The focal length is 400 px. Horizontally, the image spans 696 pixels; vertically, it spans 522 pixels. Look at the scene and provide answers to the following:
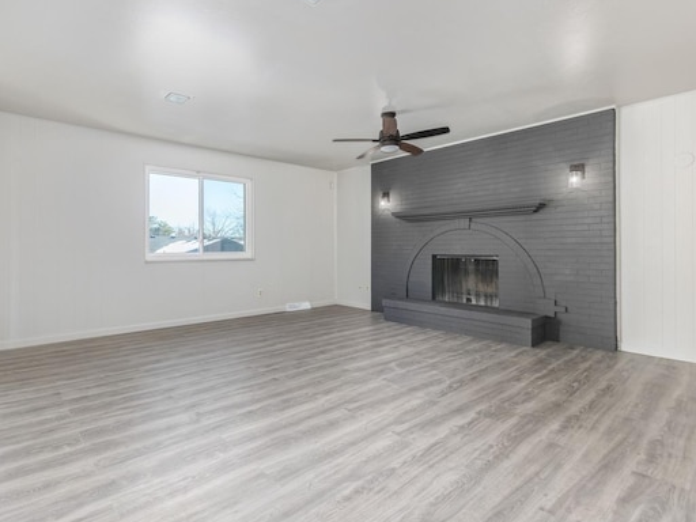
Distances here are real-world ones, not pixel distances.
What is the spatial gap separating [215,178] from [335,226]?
8.39ft

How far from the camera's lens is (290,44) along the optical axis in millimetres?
2907

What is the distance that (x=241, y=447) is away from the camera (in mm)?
2244

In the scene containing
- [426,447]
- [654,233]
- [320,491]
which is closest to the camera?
[320,491]

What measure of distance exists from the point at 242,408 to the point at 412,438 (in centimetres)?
119

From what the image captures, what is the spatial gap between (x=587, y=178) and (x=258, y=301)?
4881 mm

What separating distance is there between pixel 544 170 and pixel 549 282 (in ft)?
4.40

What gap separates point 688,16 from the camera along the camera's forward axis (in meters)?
2.72

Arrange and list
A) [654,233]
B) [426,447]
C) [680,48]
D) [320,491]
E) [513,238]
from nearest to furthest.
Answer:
[320,491], [426,447], [680,48], [654,233], [513,238]

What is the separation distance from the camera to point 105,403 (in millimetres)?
2831

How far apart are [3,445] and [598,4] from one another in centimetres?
443

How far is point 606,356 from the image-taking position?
4.26 meters

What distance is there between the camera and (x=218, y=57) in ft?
10.1

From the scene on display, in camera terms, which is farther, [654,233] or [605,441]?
[654,233]

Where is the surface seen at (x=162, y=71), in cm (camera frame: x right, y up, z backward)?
(-158, 161, -329)

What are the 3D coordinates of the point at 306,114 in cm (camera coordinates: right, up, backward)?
(-48, 165, -448)

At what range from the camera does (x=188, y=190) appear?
5774 millimetres

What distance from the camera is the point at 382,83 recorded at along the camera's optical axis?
144 inches

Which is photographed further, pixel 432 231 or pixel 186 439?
pixel 432 231

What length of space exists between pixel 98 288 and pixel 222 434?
3505mm

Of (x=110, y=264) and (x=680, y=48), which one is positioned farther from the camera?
(x=110, y=264)

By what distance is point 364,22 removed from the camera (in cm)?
266

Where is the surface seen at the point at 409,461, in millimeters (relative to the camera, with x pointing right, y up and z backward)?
(320, -1056, -2144)
